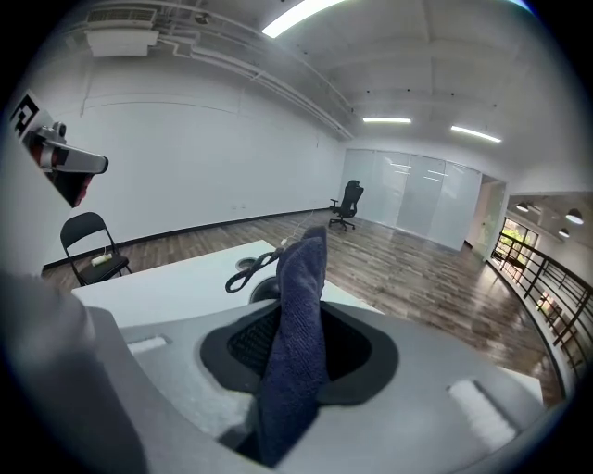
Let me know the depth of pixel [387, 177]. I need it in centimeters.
344 centimeters

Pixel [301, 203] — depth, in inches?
146 inches

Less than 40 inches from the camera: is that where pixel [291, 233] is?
no

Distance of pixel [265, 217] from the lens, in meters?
3.08 meters

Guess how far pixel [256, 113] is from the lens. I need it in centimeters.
207 centimeters

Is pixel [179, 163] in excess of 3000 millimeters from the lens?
no

